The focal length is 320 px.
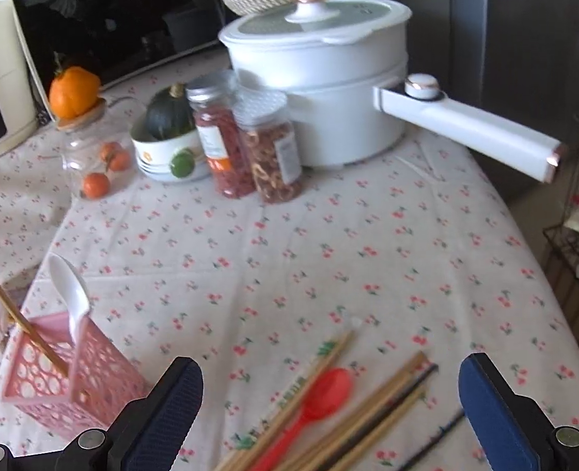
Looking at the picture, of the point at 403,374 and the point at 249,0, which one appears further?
the point at 249,0

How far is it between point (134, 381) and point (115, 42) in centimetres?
54.2

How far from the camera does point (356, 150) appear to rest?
0.453 m

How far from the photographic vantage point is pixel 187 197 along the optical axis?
494 millimetres

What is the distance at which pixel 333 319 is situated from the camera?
0.324 meters

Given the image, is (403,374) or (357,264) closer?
(403,374)

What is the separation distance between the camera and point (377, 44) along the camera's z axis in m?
0.365

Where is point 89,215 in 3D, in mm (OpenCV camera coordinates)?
(-298, -32, 509)

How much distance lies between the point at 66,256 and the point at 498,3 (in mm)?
725

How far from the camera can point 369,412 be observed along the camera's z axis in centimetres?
25.2

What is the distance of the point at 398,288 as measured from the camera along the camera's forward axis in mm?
333

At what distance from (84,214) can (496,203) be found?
556 millimetres

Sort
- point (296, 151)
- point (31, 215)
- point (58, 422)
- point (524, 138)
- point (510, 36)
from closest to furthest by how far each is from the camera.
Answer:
1. point (58, 422)
2. point (524, 138)
3. point (296, 151)
4. point (510, 36)
5. point (31, 215)

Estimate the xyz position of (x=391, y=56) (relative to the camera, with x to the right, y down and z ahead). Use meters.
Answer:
(0.110, -0.205, 0.389)

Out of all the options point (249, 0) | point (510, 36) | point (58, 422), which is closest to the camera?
point (58, 422)

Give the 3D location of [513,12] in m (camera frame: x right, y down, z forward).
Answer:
(0.351, -0.373, 0.465)

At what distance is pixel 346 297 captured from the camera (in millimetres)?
338

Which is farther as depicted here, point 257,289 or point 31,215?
point 31,215

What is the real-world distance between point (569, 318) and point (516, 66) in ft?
1.438

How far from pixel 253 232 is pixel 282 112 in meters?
0.133

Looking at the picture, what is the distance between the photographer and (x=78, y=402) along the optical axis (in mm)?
202

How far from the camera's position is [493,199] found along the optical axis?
392 mm

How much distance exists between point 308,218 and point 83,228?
0.323 m
